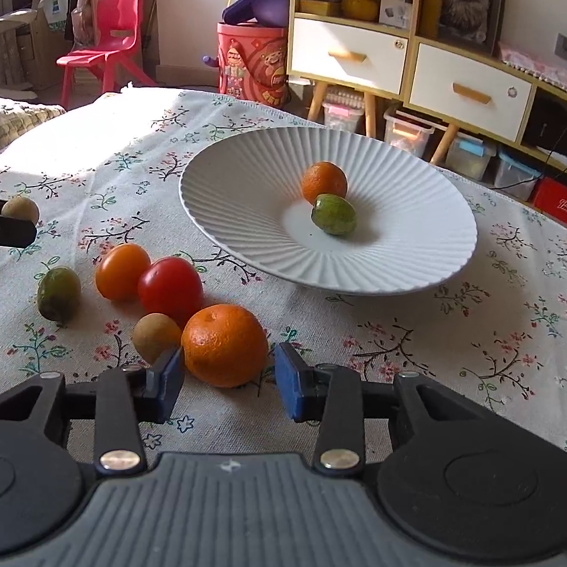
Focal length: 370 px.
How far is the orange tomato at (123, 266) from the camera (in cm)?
22.1
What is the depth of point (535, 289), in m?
0.234
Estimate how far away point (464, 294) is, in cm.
23.1
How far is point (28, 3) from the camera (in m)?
1.490
